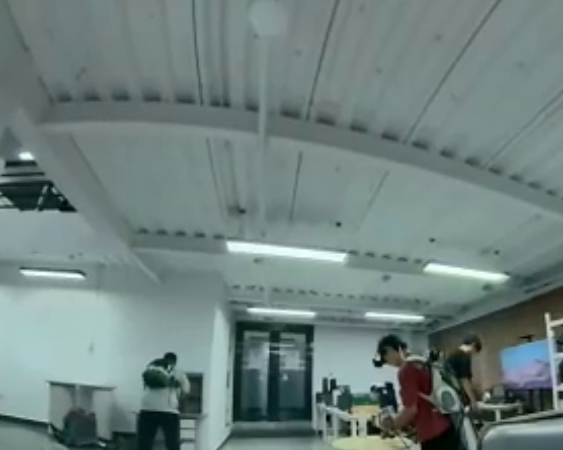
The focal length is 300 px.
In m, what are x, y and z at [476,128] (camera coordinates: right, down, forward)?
(1.437, -0.846, 2.135)

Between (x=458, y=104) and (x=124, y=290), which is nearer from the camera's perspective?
(x=458, y=104)

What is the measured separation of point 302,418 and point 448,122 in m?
5.096

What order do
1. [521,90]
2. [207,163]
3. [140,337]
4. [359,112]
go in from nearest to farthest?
[521,90] < [359,112] < [207,163] < [140,337]

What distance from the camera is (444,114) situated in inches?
83.63

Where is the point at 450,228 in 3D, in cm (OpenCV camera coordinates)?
(199.6, -4.2, 340.3)

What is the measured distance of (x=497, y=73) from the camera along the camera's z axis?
1.706 meters

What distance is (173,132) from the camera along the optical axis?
250.8cm

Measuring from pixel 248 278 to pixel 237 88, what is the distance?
152.69 inches

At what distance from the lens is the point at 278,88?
2.293m

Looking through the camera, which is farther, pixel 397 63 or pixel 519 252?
pixel 519 252

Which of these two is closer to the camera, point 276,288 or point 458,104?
point 458,104

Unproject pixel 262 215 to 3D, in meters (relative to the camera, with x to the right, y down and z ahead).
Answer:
(-0.203, -0.097, 3.495)

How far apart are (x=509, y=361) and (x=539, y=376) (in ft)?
2.179

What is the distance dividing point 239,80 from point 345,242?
8.331ft

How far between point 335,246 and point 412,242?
1.069 metres

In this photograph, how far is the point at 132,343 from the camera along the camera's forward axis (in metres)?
4.935

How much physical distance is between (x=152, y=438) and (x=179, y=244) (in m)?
2.538

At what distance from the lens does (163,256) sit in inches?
201.36

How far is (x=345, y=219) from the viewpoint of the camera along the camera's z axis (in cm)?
368.8

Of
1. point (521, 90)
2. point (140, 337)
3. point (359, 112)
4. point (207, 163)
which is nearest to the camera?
point (521, 90)

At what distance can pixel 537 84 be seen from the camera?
1.628 m

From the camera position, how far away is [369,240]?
13.209ft
